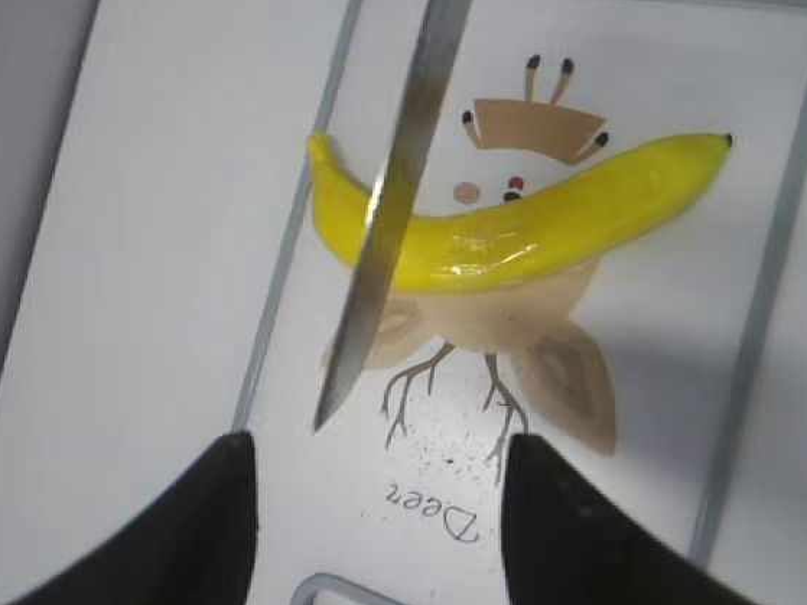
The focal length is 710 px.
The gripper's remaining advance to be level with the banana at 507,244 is 18.4 centimeters.
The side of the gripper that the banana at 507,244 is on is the right.
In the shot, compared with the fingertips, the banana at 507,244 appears higher.
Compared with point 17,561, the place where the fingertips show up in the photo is higher.
